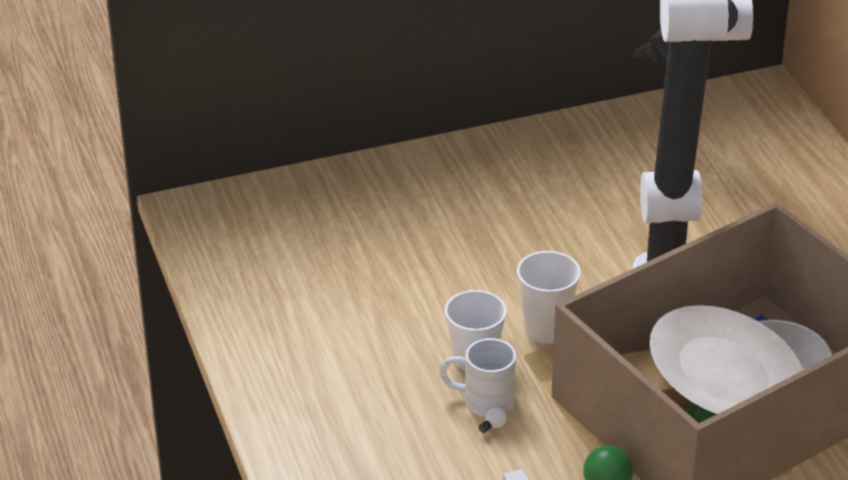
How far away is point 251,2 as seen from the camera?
3.283 m

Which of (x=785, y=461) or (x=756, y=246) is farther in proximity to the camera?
(x=756, y=246)

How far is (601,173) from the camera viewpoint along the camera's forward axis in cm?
347.1

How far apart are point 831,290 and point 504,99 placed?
0.717 metres

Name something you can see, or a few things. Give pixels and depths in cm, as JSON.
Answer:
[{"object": "cup", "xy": [545, 290], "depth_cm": 307.4}, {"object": "mug", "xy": [486, 375], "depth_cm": 298.2}]

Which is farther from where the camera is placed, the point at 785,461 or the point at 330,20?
the point at 330,20

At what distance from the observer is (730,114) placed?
3596 mm

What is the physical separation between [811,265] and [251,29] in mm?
916

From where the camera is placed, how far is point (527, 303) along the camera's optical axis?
3111mm

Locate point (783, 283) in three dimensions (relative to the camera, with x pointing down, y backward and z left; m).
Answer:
(0.064, -3.177, -0.526)

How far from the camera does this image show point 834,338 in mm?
3121

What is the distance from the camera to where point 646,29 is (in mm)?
3567

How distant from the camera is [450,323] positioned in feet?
10.026

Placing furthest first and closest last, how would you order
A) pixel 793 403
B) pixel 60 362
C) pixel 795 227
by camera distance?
1. pixel 60 362
2. pixel 795 227
3. pixel 793 403

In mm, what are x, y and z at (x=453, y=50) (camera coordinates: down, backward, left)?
(-302, -3463, -47)

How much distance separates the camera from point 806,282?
10.263 ft

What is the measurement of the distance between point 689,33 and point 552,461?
608 mm

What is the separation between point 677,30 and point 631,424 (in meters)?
0.527
